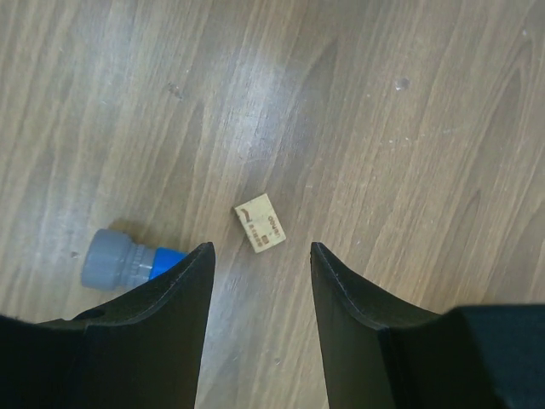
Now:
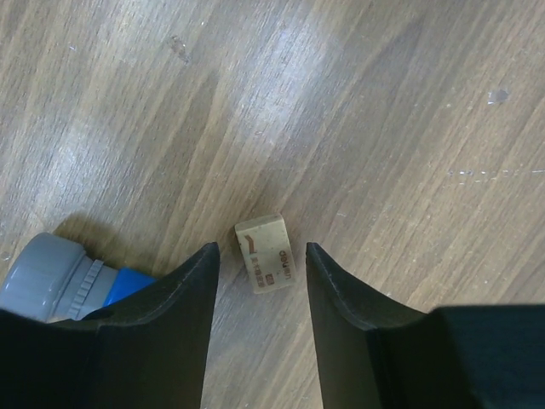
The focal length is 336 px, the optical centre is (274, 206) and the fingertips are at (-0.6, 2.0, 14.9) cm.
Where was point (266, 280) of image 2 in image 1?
[263, 240]
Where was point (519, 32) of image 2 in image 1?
[405, 38]
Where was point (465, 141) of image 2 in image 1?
[387, 118]
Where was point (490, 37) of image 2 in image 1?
[386, 45]
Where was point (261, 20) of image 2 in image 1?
[226, 62]
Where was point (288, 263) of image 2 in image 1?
[276, 225]
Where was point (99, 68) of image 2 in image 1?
[123, 112]
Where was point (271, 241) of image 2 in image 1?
[261, 210]
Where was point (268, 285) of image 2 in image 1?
[265, 244]
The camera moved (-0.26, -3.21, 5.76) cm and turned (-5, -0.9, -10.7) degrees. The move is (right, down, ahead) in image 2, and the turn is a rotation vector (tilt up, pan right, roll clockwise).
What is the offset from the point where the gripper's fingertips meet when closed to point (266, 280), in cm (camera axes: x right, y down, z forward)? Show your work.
Match in image 1: (263, 240)
Lens distortion: small
With the camera's turn undone = (263, 240) rotated by (5, 0.9, 10.7) degrees = (265, 209)
Disparity in y = 209 - 280 = -71 px
Pixels from centre = 209 - 206 = 3 px
Depth = (focal length * move down - pixels from centre * move ahead) / disparity = (336 * (-3.21) - 3 * 5.76) / (-71) = (-1078.56 - 17.28) / (-71) = -1095.84 / (-71) = 15.4 cm
Right of the camera = (x - centre x) * depth / focal length = (266 - 274) * 15.4 / 336 = -0.4 cm
Down from the camera = (y - centre y) * depth / focal length = (280 - 206) * 15.4 / 336 = 3.4 cm
From the fingertips = (right, down, depth) - fingertips = (-0.4, 3.4, 15.4) - (-0.6, 2.0, 14.9) = (0.2, 1.4, 0.5) cm
If I closed now, would that point be between the fingertips? maybe
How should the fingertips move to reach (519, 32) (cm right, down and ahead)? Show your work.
Match in image 1: (405, 38)
Lens distortion: small
With the camera's turn undone = (405, 38) rotated by (5, 0.9, 10.7) degrees = (451, 28)
Disparity in x = 451 - 519 = -68 px
Pixels from centre = 451 - 274 = 177 px
Depth = (focal length * move right - pixels from centre * move ahead) / disparity = (336 * (-0.26) - 177 * 5.76) / (-68) = (-87.36 - 1019.52) / (-68) = -1106.88 / (-68) = 16.3 cm
Right of the camera ≈ 12.1 cm
Down from the camera ≈ -8.5 cm
From the fingertips = (right, down, depth) - fingertips = (12.1, -8.5, 16.3) - (-0.6, 2.0, 14.9) = (12.7, -10.5, 1.4) cm
If I closed now, would that point be between the fingertips? no
